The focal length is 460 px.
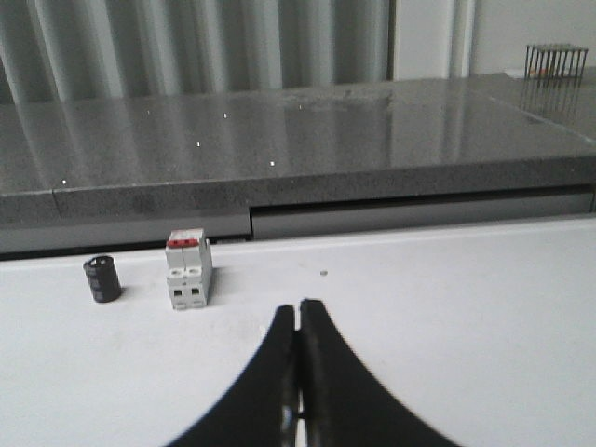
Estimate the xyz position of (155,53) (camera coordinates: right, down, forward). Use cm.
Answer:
(-31.3, -35.6, 103.3)

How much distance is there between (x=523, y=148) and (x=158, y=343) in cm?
50.2

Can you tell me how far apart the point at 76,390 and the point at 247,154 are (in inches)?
14.18

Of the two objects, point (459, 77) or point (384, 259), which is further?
point (459, 77)

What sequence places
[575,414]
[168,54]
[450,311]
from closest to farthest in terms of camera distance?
[575,414], [450,311], [168,54]

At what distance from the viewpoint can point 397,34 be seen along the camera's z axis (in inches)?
41.48

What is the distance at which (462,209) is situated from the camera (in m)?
0.612

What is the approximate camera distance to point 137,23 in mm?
1013

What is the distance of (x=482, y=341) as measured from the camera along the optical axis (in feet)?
1.396

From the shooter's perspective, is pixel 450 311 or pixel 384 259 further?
pixel 384 259

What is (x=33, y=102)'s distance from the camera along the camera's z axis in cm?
105.4

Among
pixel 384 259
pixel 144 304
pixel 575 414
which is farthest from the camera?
pixel 384 259

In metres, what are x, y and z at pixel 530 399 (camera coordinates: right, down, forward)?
(0.186, 0.147, 0.365)

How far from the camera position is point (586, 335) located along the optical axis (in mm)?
426

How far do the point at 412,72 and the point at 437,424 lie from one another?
2.981 ft

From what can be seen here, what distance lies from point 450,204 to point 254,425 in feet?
1.907

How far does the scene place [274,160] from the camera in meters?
0.611

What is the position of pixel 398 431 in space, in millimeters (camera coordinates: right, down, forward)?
(14, 30, 63)

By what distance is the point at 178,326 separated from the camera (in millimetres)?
461

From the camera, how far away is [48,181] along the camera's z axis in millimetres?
578

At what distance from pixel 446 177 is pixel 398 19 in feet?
2.011

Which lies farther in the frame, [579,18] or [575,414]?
[579,18]

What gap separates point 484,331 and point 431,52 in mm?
813
